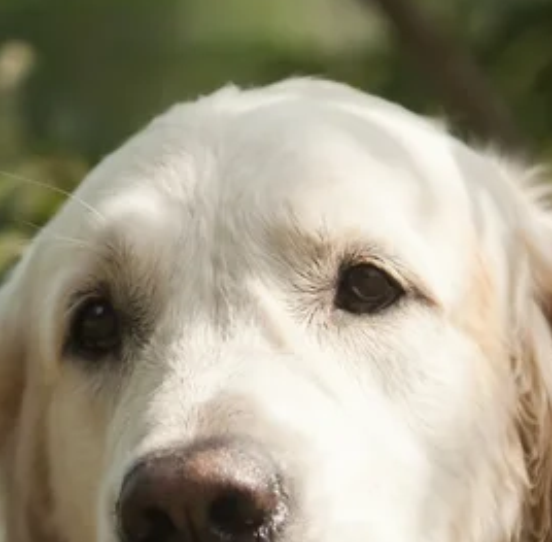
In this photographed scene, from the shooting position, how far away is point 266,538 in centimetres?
201

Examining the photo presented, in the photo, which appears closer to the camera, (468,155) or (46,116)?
(468,155)

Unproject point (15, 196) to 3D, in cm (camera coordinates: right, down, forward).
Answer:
(-44, -12, 305)

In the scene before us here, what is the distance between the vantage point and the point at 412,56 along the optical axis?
3.61 meters

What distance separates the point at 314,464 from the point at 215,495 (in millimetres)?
133

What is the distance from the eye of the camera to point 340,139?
7.81ft

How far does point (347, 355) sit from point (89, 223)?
16.0 inches

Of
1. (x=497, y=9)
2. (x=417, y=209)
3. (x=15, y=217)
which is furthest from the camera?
(x=497, y=9)

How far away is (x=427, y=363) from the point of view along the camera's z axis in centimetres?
230

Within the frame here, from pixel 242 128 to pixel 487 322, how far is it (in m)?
0.42

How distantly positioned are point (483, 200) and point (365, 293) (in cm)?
30

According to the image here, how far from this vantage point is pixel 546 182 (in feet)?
9.62

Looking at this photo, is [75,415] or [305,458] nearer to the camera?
[305,458]

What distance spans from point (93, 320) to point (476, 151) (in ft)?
2.17

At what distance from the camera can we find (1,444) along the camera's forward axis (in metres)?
2.76

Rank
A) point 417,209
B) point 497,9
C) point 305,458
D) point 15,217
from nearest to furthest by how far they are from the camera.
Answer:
point 305,458 → point 417,209 → point 15,217 → point 497,9

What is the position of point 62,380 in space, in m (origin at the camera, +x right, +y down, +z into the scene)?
(-0.29, 0.15, 2.48)

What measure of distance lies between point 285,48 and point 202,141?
170cm

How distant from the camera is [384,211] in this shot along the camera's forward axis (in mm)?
2347

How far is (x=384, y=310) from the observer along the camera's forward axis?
7.61ft

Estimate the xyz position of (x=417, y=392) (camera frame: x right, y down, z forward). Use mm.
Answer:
(177, 152, 2275)

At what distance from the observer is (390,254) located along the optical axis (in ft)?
7.62
